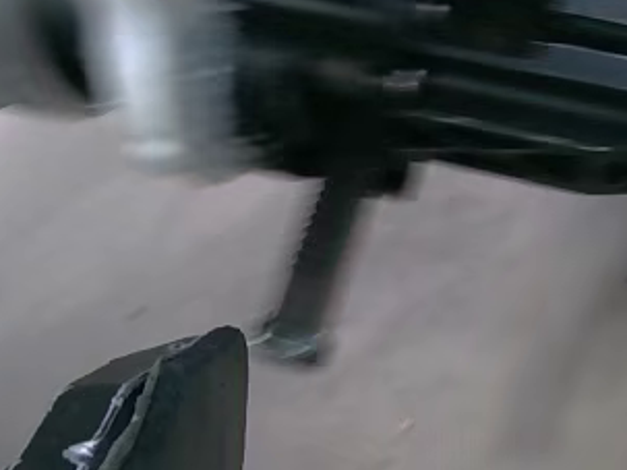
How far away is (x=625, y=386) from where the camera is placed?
5.84 inches

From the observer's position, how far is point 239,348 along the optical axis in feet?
0.320

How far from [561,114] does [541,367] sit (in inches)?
2.33

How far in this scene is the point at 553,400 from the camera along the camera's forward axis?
156 mm

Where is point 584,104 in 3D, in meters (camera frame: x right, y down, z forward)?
(0.042, -0.020, 0.122)

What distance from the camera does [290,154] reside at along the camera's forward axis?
0.441ft

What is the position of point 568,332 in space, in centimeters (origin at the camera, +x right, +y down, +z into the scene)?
(5.2, 2.0, 16.1)

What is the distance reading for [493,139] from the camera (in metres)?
0.128

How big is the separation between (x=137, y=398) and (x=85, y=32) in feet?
0.286

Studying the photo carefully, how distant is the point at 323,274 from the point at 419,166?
6.7cm

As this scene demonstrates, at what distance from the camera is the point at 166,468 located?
0.070 metres

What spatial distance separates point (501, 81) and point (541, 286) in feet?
0.202

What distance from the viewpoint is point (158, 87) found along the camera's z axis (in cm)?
12.5

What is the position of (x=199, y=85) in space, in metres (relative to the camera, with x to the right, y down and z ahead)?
(-0.017, -0.022, 0.126)

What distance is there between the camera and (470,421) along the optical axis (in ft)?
0.537

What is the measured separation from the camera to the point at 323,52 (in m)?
0.124

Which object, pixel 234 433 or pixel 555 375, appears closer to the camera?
pixel 234 433

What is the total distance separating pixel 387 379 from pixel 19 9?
10.2 centimetres

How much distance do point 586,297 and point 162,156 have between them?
0.293ft
